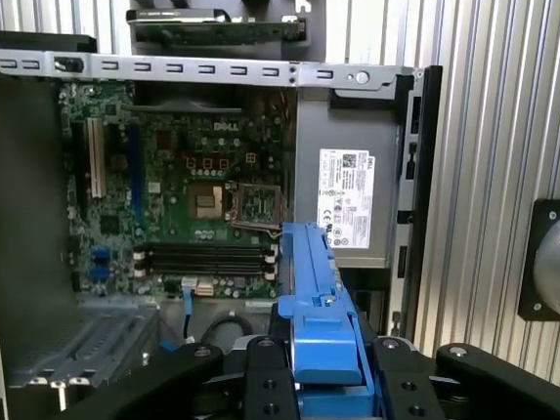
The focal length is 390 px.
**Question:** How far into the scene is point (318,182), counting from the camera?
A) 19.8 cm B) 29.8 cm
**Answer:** B

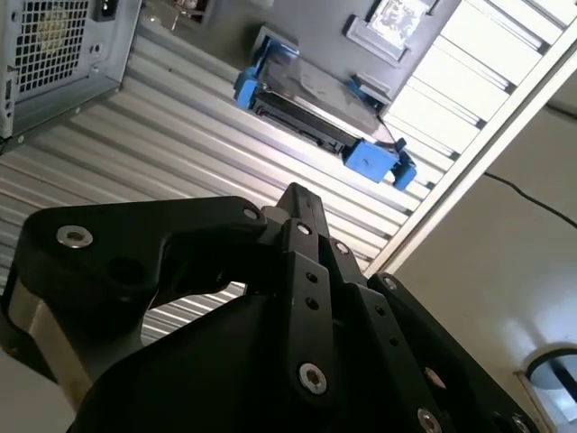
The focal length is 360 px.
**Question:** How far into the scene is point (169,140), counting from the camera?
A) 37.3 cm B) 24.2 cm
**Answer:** A

